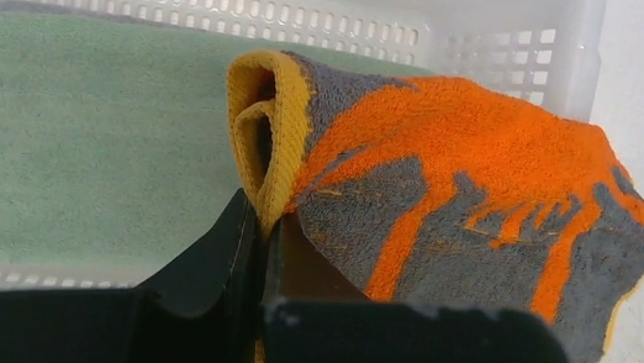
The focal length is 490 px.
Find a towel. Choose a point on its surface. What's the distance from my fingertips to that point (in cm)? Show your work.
Where the fingertips would meet: at (266, 204), depth ≈ 14.9 cm
Towel: at (100, 164), depth ≈ 26.3 cm
Ahead = object depth - fingertip depth = 26.3 - 14.9 = 11.4 cm
Right of the fingertips ≈ -9.4 cm
Down from the fingertips ≈ -0.8 cm
Straight-line distance = sqrt(ahead^2 + right^2 + down^2) = sqrt(11.4^2 + (-9.4)^2 + (-0.8)^2) = 14.8 cm
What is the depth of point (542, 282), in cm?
20.8
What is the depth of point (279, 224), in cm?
11.3
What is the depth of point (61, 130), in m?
0.26
